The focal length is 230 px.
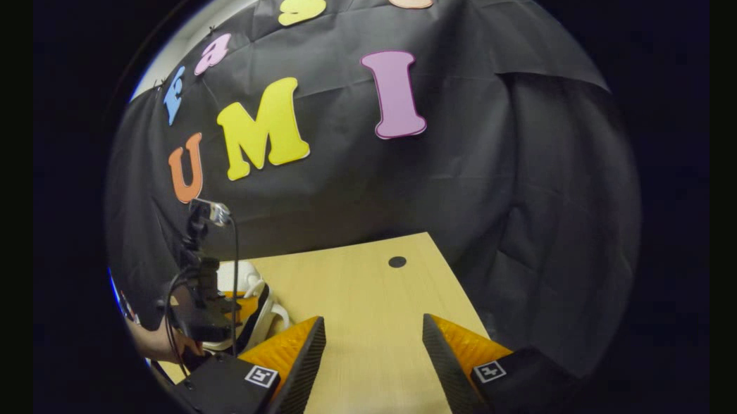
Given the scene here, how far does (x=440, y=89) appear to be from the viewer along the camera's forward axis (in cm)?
61.3

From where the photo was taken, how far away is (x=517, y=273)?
80.5cm

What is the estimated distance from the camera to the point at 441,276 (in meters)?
0.561

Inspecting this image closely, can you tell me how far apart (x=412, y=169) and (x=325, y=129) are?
1.042ft

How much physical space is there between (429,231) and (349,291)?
1.318 feet

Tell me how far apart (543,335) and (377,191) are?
106.6 cm

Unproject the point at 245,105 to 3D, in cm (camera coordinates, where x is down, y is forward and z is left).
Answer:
(-42.1, 63.0, 44.4)

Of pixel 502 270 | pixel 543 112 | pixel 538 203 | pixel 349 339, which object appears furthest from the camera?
pixel 502 270

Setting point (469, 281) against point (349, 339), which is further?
point (469, 281)

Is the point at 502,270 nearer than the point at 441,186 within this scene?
No

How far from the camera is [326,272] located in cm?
67.0

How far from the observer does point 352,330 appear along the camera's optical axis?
0.432 metres

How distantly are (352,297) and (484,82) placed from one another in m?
0.933

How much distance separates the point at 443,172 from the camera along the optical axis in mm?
723

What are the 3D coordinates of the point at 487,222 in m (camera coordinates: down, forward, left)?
(0.067, 0.806, -0.485)

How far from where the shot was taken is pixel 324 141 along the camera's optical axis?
26.36 inches

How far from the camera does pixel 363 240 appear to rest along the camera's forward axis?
0.813 metres

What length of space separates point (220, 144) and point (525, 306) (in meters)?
1.549

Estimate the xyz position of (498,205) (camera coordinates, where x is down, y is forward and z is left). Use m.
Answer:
(-0.013, 0.792, -0.528)

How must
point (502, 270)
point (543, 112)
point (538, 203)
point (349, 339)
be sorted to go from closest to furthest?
point (349, 339)
point (543, 112)
point (538, 203)
point (502, 270)

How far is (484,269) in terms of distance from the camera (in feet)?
2.997

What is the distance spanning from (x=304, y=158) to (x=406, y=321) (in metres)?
0.616
